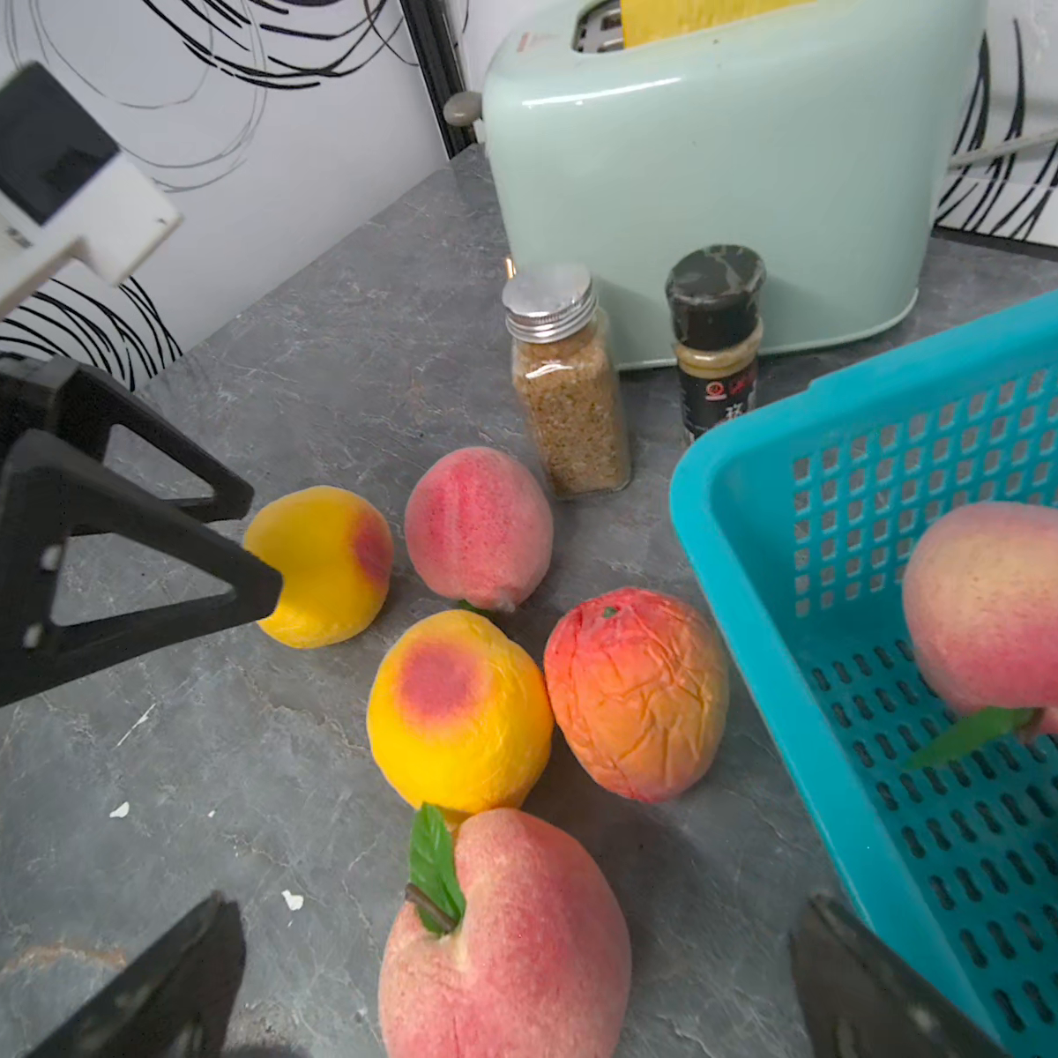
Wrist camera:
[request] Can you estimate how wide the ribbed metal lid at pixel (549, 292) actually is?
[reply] approximately 4.0cm
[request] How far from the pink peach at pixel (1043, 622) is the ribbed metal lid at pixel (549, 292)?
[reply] approximately 20.9cm
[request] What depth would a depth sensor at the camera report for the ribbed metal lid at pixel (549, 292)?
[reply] approximately 26.4cm
